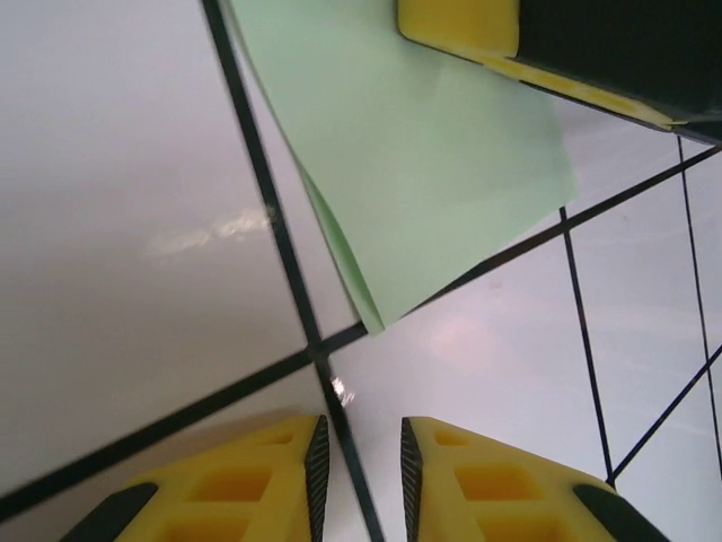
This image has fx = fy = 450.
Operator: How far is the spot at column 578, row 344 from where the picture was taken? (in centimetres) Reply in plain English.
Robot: From where the picture was taken, the spot at column 578, row 344 is about 15.6 centimetres away.
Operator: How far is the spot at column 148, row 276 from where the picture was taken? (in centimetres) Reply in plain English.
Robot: From where the picture was taken, the spot at column 148, row 276 is about 7.9 centimetres away.
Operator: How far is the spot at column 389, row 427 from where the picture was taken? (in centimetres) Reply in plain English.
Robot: From where the picture was taken, the spot at column 389, row 427 is about 10.9 centimetres away.
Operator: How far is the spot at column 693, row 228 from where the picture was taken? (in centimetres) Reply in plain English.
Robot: From where the picture was taken, the spot at column 693, row 228 is about 21.0 centimetres away.
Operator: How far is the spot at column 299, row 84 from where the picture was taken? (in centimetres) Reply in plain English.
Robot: From where the picture was taken, the spot at column 299, row 84 is about 9.4 centimetres away.
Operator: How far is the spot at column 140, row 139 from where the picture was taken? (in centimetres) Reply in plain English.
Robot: From where the picture was taken, the spot at column 140, row 139 is about 7.7 centimetres away.
